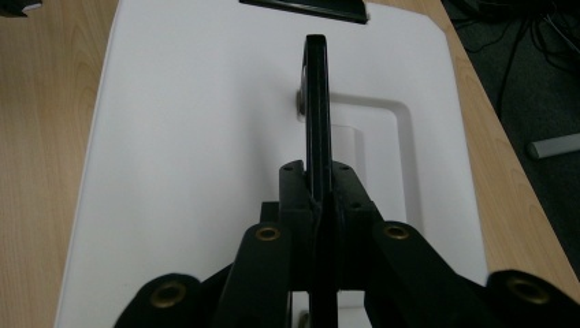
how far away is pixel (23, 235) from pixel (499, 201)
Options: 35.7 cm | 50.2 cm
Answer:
50.2 cm
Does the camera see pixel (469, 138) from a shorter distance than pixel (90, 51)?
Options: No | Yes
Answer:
No
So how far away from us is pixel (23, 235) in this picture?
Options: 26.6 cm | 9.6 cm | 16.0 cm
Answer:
26.6 cm
